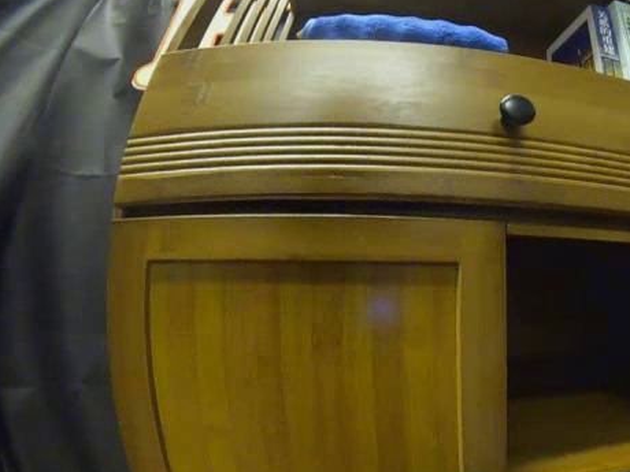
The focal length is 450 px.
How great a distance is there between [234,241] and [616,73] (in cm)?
50.9

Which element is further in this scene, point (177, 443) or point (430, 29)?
point (430, 29)

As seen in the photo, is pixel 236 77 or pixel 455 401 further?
pixel 236 77

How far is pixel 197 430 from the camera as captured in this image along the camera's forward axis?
0.263 meters

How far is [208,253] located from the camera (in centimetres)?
27.7

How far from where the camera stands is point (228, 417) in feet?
0.867

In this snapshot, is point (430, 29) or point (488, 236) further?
point (430, 29)

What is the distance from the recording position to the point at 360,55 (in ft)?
1.028

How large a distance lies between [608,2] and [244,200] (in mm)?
734

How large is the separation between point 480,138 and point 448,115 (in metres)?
0.030

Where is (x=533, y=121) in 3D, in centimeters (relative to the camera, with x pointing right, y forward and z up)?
(15.1, 28.6, 10.3)

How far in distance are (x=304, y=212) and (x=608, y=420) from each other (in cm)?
37.4

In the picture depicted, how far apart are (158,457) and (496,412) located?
24.3 centimetres

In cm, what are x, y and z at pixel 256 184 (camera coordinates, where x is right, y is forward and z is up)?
(-3.9, 28.1, 3.8)

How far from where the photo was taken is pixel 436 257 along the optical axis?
0.271 m

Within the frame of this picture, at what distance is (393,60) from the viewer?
0.310 metres

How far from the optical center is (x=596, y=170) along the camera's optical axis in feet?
0.885

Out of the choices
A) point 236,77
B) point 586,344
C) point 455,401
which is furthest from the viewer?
point 586,344

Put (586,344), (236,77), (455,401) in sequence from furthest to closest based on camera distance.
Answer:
(586,344) → (236,77) → (455,401)

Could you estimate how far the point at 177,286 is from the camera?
27.8cm

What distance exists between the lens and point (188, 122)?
30.2cm

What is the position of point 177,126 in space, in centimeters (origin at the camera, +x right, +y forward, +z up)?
(-10.6, 30.1, 9.0)

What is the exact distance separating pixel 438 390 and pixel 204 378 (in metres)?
0.156
